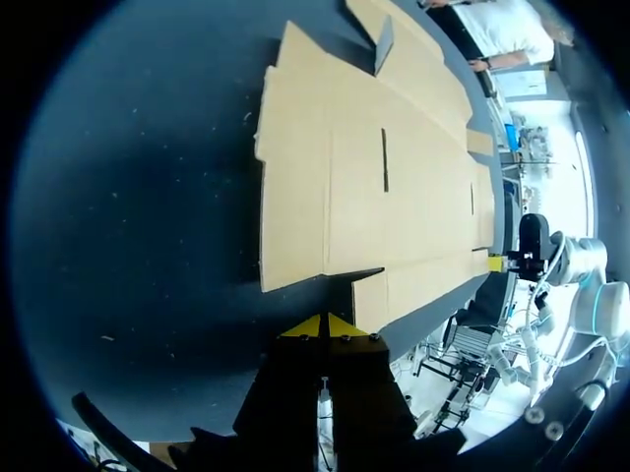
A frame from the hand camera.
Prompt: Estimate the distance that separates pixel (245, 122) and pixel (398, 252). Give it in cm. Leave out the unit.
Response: 11.9

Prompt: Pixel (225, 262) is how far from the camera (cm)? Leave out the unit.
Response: 7.6

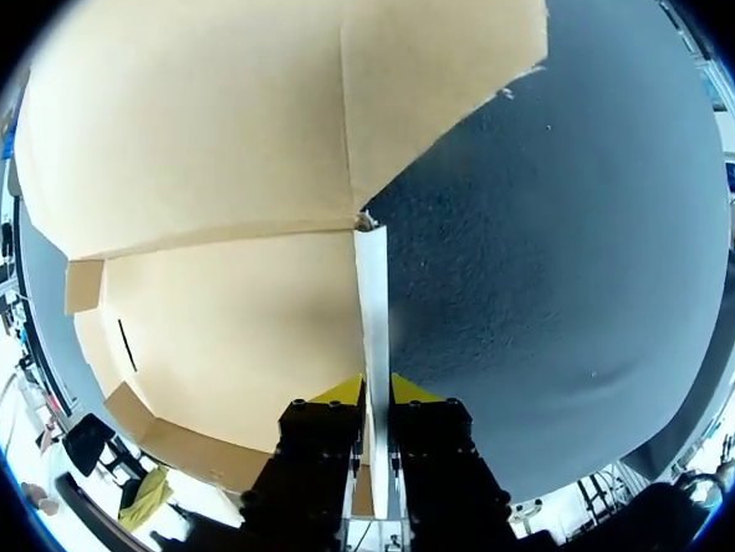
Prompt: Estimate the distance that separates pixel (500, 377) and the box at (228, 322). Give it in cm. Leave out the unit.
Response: 13.9

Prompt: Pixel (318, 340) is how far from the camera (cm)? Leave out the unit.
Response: 11.3

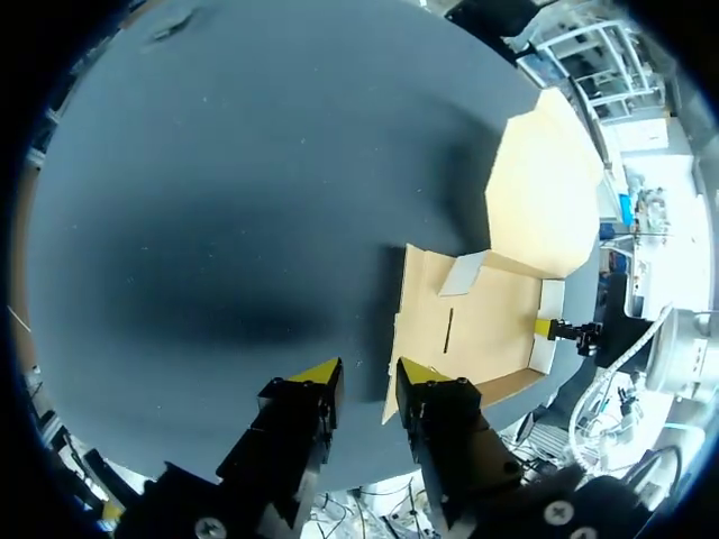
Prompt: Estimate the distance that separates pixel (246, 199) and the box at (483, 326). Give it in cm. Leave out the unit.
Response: 25.4

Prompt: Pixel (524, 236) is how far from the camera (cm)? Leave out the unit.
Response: 18.2

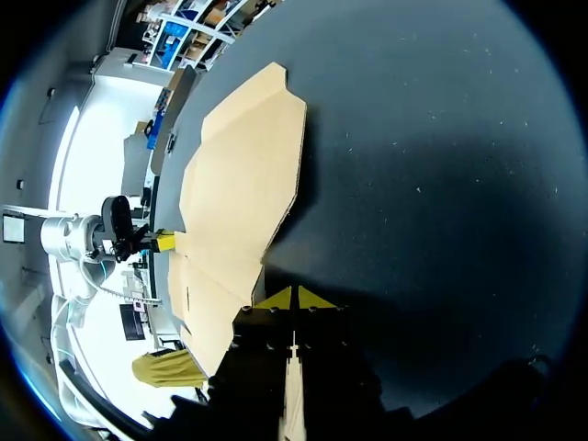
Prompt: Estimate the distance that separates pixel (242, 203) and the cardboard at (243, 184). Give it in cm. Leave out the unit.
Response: 1.6

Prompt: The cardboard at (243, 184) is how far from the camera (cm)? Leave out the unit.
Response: 15.2

